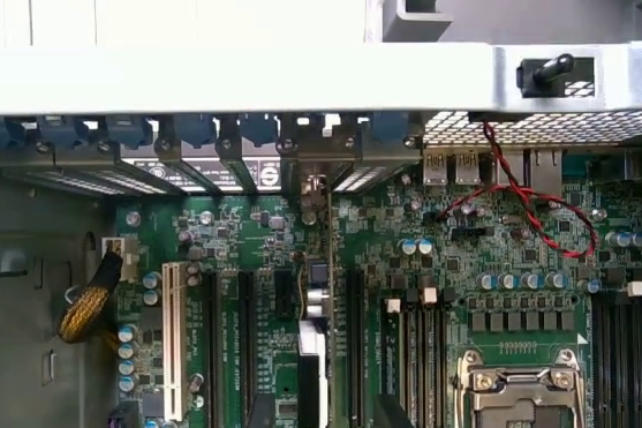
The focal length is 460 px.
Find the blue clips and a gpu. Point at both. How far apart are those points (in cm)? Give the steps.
Blue clips: pixel (130, 130), depth ≈ 14.0 cm
Gpu: pixel (312, 418), depth ≈ 18.6 cm
Gap in the image plane ≈ 12.2 cm
Depth gap = 18.6 - 14.0 = 4.6 cm
Total distance = √(gap in the image plane² + depth gap²) = √(12.2² + 4.6²) = 13.0 cm
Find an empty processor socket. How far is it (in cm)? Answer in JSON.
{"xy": [521, 398], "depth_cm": 25.6}
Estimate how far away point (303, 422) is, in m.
0.19
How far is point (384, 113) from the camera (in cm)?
13.7
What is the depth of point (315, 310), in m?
0.20
